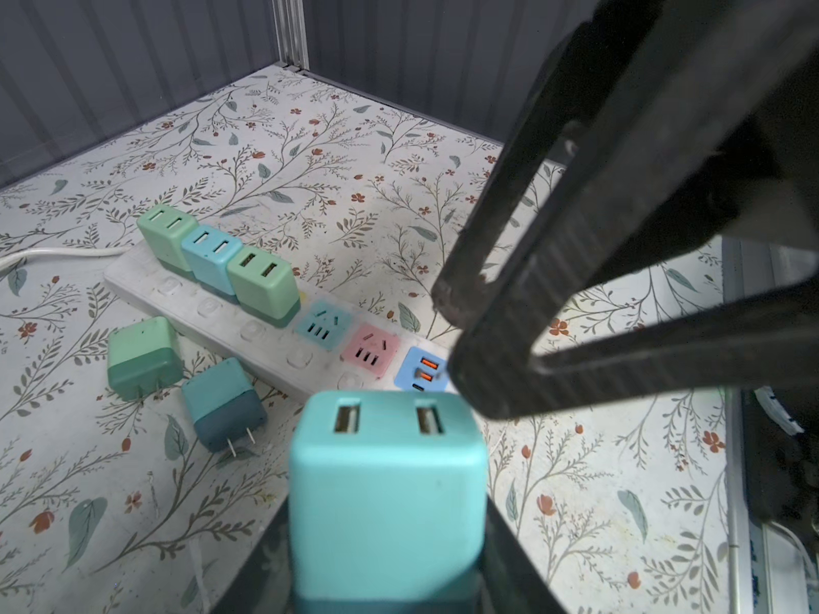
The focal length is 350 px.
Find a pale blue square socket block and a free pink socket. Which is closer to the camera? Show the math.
Pale blue square socket block: pixel (385, 487), depth ~ 6.6 cm
Free pink socket: pixel (371, 348), depth ~ 25.5 cm
Depths: 6.6 < 25.5
Closer: pale blue square socket block
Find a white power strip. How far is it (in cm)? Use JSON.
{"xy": [303, 369], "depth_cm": 24.2}
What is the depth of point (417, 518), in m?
0.067
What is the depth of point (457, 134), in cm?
50.0
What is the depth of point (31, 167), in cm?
42.4
